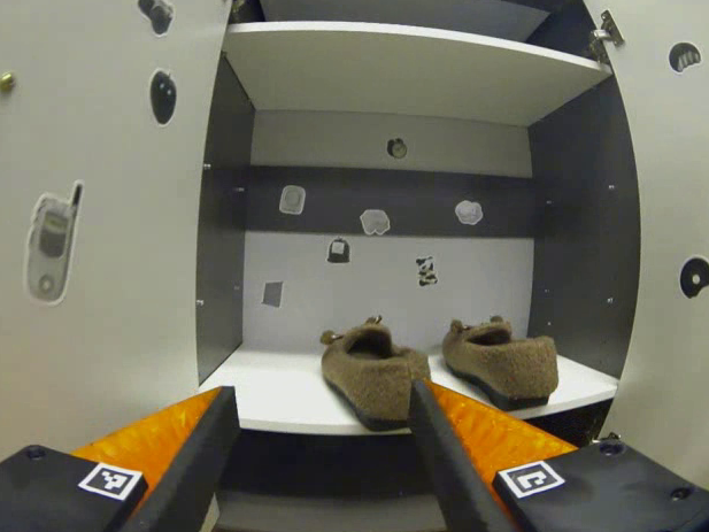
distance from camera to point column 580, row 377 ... 15.8 inches.
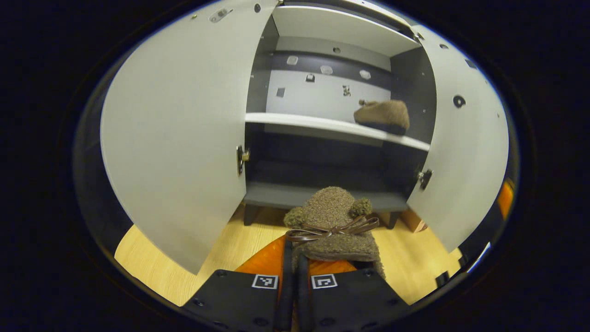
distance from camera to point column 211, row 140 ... 6.9 inches.
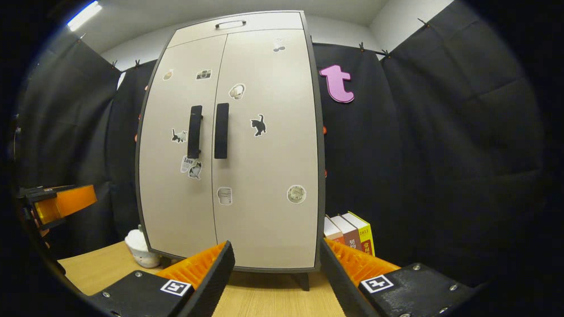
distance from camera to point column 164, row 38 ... 45.8 inches.
